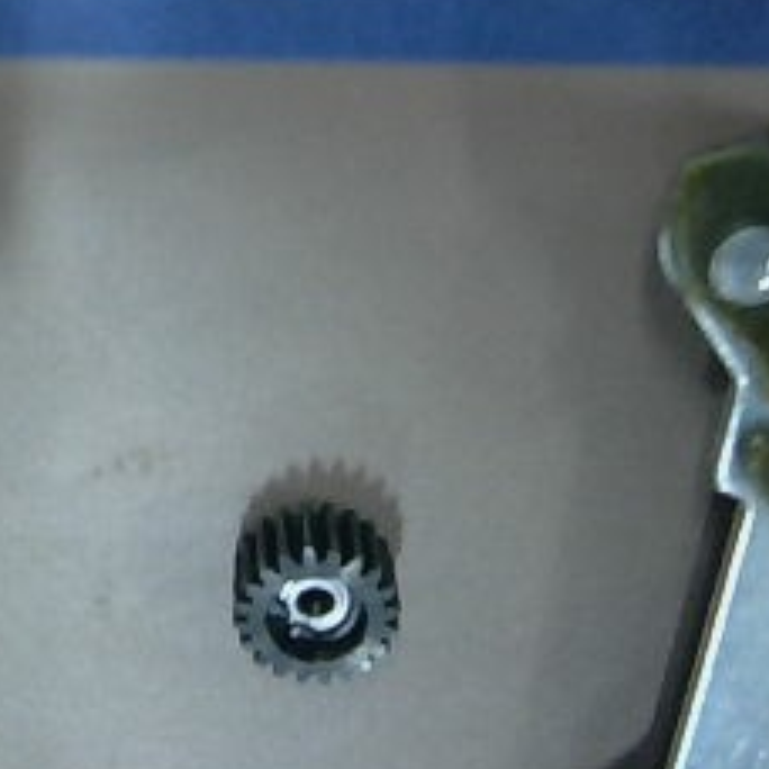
Test: the gear width greater than 0.01 meters? Yes or no?
yes
At what distance from the camera does the gear appear? Report lengths in m. A rough figure will do.
0.21 meters
